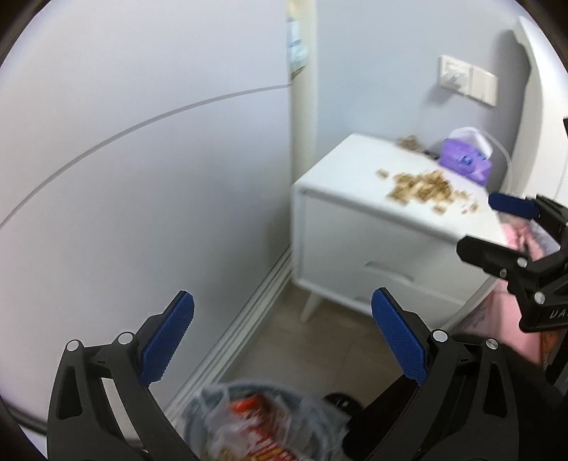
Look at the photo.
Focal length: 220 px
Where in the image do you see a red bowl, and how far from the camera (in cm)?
Not in view.
Find a white nightstand and give the pixel.
x=359, y=167
Distance of the surface at x=219, y=388 from the lens in cm?
29.0
Does the surface at x=155, y=222 appear closer to the camera than the surface at x=314, y=295 in this picture? Return a boolean.
True
